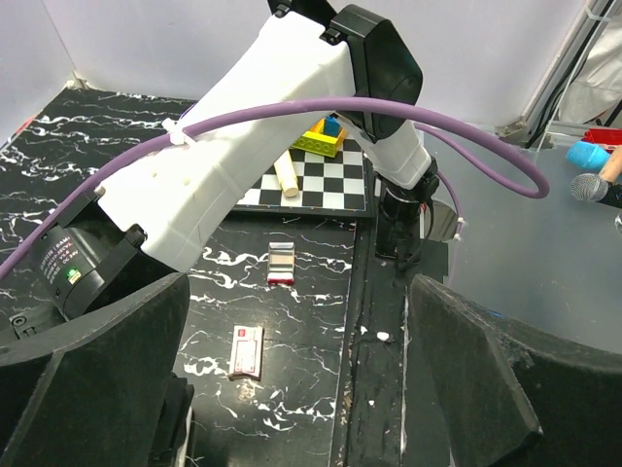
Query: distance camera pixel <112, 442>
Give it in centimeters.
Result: 9.1
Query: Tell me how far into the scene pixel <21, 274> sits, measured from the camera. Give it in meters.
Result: 0.578
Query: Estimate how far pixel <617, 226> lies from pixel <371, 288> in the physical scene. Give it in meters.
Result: 0.456
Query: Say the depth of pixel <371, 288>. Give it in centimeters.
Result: 57.6
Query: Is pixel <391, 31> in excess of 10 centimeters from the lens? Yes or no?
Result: Yes
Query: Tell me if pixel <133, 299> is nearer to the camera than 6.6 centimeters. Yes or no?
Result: No
